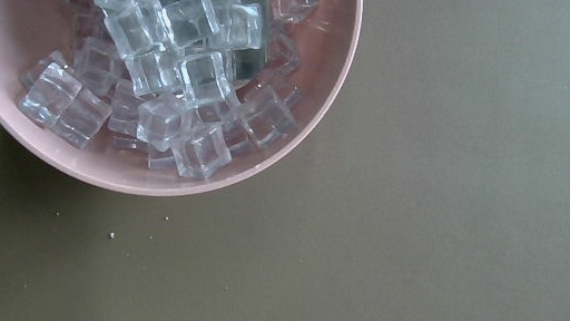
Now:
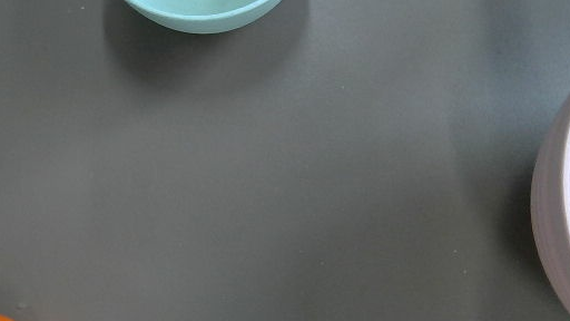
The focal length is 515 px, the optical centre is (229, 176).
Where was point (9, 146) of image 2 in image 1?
out of view
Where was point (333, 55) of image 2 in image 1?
out of view
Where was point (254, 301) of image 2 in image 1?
out of view
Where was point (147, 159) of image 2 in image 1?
out of view
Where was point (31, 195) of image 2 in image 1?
out of view
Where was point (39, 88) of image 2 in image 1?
out of view
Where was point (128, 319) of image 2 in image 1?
out of view
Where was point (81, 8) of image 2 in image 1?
out of view
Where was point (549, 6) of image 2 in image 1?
out of view
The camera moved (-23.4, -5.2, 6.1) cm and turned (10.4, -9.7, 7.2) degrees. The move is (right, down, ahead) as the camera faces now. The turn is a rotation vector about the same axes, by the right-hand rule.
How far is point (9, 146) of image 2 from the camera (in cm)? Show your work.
Same point in image 1: out of view, so can't triangulate
Depth by eye ≈ 33.6 cm
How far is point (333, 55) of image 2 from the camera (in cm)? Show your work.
Same point in image 1: out of view, so can't triangulate
Depth by eye ≈ 33.2 cm
